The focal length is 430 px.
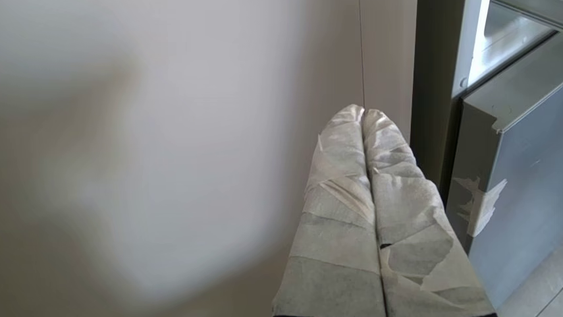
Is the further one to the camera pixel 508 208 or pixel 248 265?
pixel 508 208

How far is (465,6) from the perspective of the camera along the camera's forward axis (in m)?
0.356

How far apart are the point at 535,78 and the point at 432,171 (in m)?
0.157

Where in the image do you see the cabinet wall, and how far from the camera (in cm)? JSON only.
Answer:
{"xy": [132, 103], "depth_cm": 25.3}

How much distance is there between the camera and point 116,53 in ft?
0.763

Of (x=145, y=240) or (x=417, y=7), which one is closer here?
(x=145, y=240)

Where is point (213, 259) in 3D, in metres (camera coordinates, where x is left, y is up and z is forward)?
(0.057, -0.087, 0.376)

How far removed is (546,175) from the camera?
579 millimetres

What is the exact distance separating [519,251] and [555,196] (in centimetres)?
12.7

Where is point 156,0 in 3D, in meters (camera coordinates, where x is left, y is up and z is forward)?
(0.064, 0.083, 0.229)

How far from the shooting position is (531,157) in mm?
491

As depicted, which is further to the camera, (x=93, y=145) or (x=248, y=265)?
(x=248, y=265)

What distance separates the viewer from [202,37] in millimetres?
256

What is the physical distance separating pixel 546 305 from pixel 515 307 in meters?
0.077

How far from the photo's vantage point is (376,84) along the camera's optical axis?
1.229 feet

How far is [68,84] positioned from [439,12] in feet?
1.000

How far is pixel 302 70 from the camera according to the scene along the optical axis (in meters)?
0.315

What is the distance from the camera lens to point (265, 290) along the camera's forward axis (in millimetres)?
455
